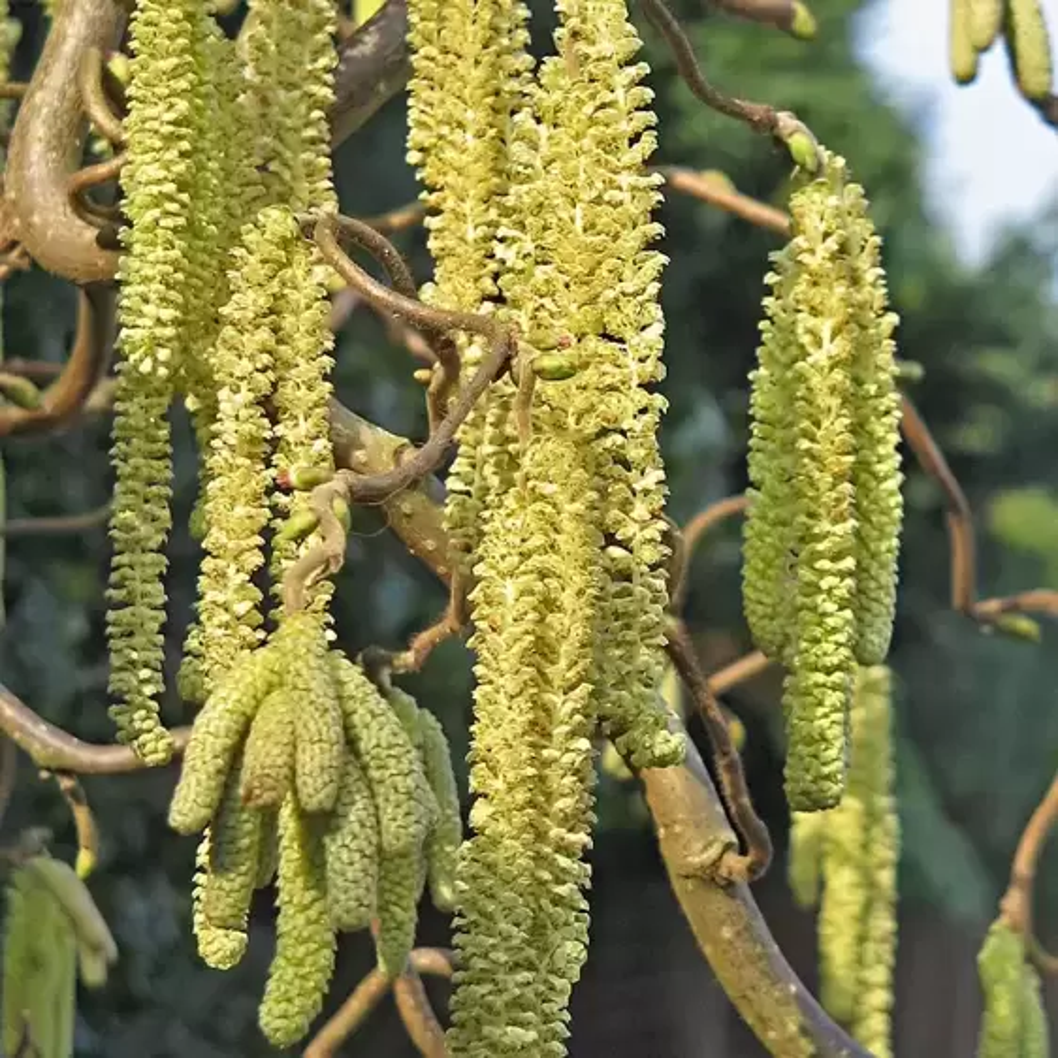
In this picture, how far from the camera is the cluster of catkin @ column 823, row 473 (centimetres)? -> 27.1
How far is the point at column 876, row 609 from where the picture was taken (centimetres)? -> 27.7
What's the length of the vector from the cluster of catkin @ column 823, row 473 to the yellow catkin @ column 298, row 932 (centimetres)? -> 8.1
Roughly how much farther back than the point at column 153, row 49 is the point at column 996, row 23 (centimetres)? -> 7.4
From this vantage point, how far off is the yellow catkin @ column 298, row 932 (centimetres)? -> 22.3
How far back from the lens is the point at column 545, row 480 (centimetres)? -> 23.2
Please determine how far apart the point at column 545, row 480 and the point at column 996, row 23 are. Measure in centimetres. -> 13.3
